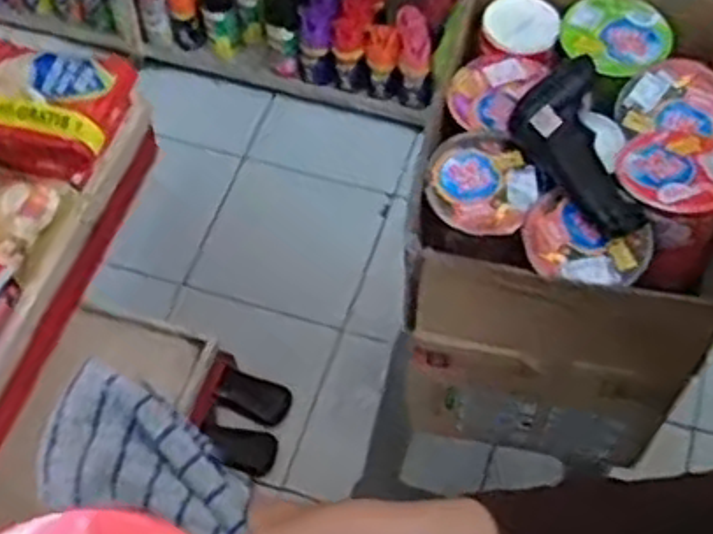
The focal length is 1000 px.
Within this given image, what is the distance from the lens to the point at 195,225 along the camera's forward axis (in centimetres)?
183.2

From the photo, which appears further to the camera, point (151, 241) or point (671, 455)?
point (151, 241)

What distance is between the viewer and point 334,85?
1.931 meters

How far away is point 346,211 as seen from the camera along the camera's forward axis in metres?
1.865

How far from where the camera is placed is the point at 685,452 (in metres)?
1.619

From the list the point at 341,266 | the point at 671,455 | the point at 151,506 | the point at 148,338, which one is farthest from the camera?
the point at 341,266

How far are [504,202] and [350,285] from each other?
2.992 ft

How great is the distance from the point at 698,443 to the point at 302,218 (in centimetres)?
79.7

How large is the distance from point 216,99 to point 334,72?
25.7 centimetres

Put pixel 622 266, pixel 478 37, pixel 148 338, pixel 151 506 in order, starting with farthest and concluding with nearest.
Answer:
pixel 148 338 > pixel 478 37 > pixel 622 266 > pixel 151 506

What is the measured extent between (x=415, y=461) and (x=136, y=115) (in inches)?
28.27

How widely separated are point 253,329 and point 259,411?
16.8 cm

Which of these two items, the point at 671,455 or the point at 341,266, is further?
the point at 341,266

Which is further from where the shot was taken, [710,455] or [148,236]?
[148,236]

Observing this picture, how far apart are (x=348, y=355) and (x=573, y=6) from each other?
83.5cm

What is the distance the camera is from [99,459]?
1.310 feet

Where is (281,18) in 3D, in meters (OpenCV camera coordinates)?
(-0.148, -0.493, 1.990)

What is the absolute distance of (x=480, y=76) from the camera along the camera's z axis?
0.964 m

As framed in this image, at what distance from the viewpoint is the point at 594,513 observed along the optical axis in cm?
44.9

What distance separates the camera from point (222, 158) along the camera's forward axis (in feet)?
6.377

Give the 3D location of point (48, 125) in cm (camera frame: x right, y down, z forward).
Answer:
(-22.3, -10.2, 72.0)

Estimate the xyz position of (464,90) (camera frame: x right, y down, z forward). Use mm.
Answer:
(103, -168, 956)

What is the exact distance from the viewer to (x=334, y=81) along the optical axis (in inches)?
75.73
